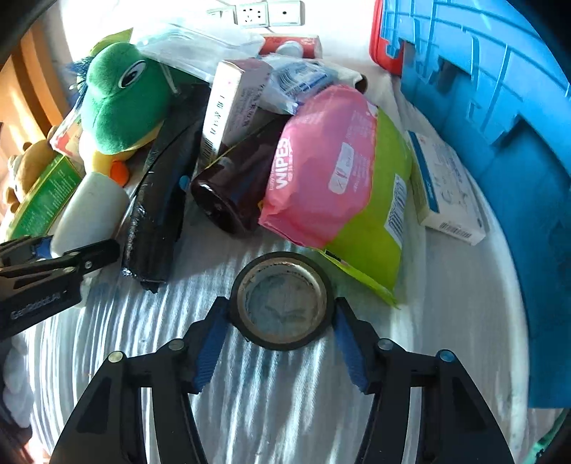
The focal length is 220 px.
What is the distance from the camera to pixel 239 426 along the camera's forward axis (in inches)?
3.42

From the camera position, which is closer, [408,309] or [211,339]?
[211,339]

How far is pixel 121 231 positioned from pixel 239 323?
12.7 centimetres

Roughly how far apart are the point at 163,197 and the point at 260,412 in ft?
0.451

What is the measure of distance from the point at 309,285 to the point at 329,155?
0.071 metres

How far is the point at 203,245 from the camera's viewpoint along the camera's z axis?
0.466ft

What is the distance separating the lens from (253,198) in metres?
0.116

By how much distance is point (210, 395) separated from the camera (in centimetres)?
9.6

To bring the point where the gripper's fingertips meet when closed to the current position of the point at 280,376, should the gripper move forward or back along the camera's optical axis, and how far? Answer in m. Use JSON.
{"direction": "back", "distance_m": 0.027}

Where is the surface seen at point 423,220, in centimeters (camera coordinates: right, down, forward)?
(10.3, -1.6, 13.8)

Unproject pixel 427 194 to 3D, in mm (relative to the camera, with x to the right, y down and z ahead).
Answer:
(109, -36, 138)

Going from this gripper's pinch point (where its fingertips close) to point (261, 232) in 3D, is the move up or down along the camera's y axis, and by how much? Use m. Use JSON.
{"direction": "up", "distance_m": 0.043}

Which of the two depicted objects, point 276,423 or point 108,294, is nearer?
point 276,423

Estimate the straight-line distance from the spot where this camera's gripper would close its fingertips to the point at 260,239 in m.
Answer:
0.043

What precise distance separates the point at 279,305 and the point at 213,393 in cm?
6.5

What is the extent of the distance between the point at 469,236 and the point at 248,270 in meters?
0.171

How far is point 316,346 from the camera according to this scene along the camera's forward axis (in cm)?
10.9

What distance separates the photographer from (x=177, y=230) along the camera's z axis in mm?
135

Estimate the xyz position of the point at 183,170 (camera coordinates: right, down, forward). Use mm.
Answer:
(-66, -47, 130)

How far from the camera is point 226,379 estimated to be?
0.332 ft

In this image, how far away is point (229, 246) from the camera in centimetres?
14.1

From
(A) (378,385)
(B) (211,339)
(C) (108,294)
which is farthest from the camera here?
(C) (108,294)

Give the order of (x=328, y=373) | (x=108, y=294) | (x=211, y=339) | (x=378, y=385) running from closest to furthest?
(x=378, y=385), (x=211, y=339), (x=328, y=373), (x=108, y=294)

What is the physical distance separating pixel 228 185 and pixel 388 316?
0.385 ft

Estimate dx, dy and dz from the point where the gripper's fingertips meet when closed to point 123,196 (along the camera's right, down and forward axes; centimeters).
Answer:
(-12.6, -7.2, 0.8)

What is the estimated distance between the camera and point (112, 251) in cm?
12.4
